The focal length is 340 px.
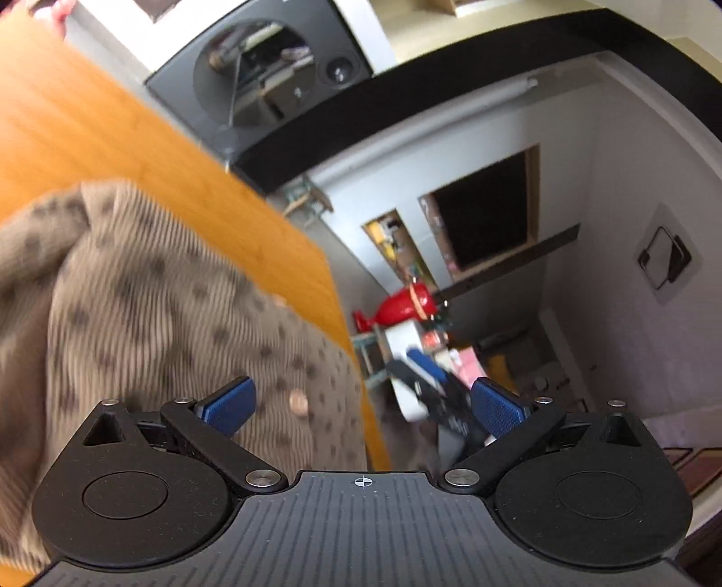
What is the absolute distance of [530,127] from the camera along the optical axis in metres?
2.211

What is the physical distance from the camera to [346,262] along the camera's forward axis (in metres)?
2.512

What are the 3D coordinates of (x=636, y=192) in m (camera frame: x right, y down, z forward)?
(2.601, -0.989, 2.309)

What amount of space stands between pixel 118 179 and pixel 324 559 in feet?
0.938

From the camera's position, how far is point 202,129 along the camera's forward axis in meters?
1.270

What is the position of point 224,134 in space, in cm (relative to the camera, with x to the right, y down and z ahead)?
(-63.4, -74.3, 133.4)

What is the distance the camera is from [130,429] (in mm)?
68

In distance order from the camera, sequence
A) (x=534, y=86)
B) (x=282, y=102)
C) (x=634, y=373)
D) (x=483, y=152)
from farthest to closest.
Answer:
1. (x=634, y=373)
2. (x=483, y=152)
3. (x=534, y=86)
4. (x=282, y=102)

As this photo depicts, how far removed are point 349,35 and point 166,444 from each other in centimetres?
154.8

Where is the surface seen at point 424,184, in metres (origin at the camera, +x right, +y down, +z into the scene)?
(0.465, -0.852, 2.438)

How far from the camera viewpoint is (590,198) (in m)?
3.033

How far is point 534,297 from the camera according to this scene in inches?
167.31

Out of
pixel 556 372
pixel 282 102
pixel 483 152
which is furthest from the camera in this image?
pixel 556 372

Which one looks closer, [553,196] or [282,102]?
[282,102]

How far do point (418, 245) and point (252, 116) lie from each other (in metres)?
1.965

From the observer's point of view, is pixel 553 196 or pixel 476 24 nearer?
pixel 476 24

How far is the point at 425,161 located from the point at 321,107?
111.2 centimetres

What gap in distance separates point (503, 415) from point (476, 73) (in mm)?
1838

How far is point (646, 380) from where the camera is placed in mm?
3256

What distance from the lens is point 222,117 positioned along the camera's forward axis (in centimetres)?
125.9

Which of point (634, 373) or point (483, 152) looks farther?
point (634, 373)

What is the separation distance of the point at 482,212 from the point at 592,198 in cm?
152.5

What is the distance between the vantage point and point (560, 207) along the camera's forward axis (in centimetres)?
302.3
